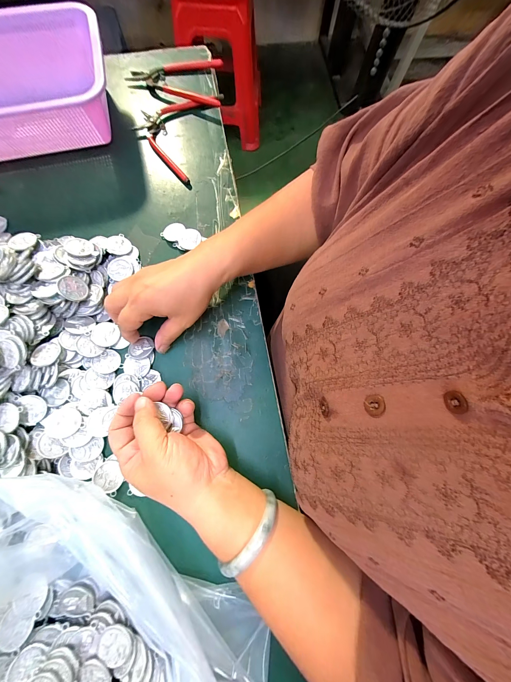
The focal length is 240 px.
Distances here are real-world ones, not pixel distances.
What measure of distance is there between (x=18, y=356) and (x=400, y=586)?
358mm

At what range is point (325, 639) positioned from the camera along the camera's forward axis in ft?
0.556

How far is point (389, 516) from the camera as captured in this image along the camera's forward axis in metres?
0.140

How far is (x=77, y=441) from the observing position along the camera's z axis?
249mm

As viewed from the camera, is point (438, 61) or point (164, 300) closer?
point (164, 300)

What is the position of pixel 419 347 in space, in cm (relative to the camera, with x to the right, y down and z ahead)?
(10.2, 0.4, 15.1)

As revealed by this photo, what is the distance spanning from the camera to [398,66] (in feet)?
4.200

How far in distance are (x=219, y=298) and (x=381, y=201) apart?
0.636 ft

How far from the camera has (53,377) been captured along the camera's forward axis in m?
0.258

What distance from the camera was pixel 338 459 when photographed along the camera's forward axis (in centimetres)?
17.0

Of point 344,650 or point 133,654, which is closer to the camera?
point 344,650

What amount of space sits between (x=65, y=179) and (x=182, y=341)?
303 mm

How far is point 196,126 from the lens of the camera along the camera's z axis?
0.377 metres

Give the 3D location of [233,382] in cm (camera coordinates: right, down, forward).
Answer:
(-2.6, 4.8, 28.2)

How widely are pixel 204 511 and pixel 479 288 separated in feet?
0.762

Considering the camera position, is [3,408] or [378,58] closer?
[3,408]

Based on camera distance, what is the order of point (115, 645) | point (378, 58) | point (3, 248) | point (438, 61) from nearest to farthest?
1. point (115, 645)
2. point (3, 248)
3. point (378, 58)
4. point (438, 61)

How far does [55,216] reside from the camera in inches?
13.48

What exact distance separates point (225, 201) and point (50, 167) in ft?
0.849

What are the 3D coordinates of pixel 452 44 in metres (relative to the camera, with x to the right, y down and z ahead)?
(1.286, -1.933, 1.596)

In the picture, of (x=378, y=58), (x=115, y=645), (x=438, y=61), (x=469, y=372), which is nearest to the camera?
(x=469, y=372)

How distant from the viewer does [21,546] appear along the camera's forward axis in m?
0.217

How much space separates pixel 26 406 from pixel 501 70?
0.431 meters
